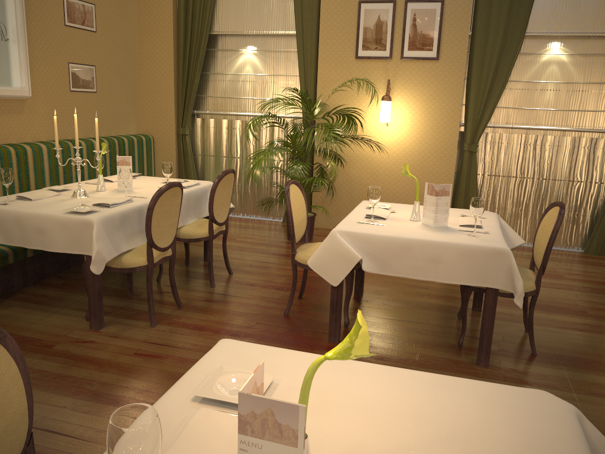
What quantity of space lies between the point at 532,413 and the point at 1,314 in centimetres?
350

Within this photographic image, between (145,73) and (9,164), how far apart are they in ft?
8.47

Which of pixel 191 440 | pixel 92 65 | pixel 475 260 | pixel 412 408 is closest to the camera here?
pixel 191 440

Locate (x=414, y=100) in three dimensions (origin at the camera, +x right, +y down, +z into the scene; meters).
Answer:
(1.26, -1.42, 5.89)

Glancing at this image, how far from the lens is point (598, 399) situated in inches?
111

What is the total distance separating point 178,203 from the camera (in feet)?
11.9

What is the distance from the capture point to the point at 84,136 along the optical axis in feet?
19.1

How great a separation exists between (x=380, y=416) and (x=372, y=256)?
1.89 meters

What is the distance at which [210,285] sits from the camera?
4317mm

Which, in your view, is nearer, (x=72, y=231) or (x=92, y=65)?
(x=72, y=231)

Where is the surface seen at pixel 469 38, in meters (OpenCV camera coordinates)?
(1.85, -2.09, 5.81)

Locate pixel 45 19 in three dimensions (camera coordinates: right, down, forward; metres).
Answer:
(-2.51, -2.03, 5.11)

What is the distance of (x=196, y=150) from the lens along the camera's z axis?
6.95 metres

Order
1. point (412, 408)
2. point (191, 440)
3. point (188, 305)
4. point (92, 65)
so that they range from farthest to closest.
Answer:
point (92, 65) > point (188, 305) > point (412, 408) > point (191, 440)

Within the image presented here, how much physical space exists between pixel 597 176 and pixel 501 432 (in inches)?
211

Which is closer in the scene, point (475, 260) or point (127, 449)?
point (127, 449)

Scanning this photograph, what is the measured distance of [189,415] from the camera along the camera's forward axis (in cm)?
125

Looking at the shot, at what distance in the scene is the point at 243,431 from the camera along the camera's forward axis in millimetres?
862

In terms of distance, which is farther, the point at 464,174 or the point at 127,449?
the point at 464,174

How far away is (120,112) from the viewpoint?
642cm

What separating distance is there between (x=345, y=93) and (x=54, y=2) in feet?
10.4

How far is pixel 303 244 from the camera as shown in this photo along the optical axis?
153 inches

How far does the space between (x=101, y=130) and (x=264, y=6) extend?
242 cm
